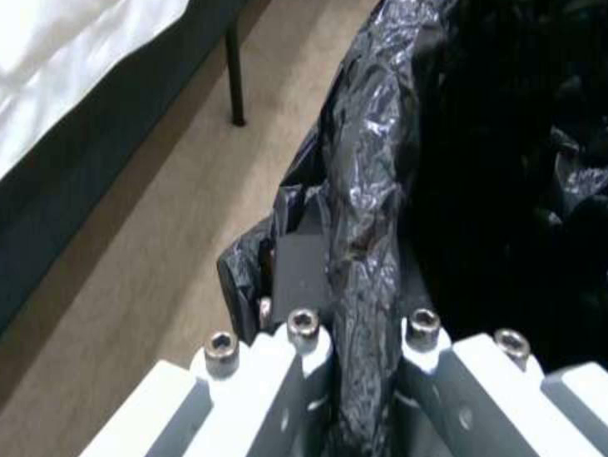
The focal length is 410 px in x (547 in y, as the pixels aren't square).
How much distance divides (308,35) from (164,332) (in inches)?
28.23

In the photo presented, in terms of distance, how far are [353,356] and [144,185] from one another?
71.3 centimetres

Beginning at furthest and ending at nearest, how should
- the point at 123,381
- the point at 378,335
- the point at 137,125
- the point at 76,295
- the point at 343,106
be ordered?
the point at 76,295
the point at 123,381
the point at 137,125
the point at 343,106
the point at 378,335

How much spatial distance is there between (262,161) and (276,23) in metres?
0.442

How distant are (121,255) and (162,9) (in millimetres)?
365

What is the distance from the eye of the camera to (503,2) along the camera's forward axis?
0.476ft

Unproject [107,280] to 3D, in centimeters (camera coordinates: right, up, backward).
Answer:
(-30.1, -6.0, -61.6)

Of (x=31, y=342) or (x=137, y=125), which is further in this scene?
(x=31, y=342)

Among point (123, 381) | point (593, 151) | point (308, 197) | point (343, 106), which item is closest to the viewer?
point (343, 106)

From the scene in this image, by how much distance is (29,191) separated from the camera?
1.087ft

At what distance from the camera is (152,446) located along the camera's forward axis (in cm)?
7.0

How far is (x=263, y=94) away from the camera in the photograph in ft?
2.952

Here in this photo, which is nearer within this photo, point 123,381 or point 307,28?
point 123,381

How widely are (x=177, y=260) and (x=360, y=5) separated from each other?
819 mm

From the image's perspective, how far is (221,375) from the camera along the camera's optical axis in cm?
9.1

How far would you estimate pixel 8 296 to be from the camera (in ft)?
1.107

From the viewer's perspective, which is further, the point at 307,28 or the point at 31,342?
the point at 307,28

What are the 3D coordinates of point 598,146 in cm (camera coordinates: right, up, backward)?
(12.9, 2.7, -17.8)

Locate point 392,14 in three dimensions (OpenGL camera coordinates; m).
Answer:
(0.027, 0.049, -0.125)

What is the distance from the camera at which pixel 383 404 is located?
89mm

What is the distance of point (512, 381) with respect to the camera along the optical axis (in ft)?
0.251

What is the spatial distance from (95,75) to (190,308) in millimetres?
321

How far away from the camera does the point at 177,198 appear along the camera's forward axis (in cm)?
71.6
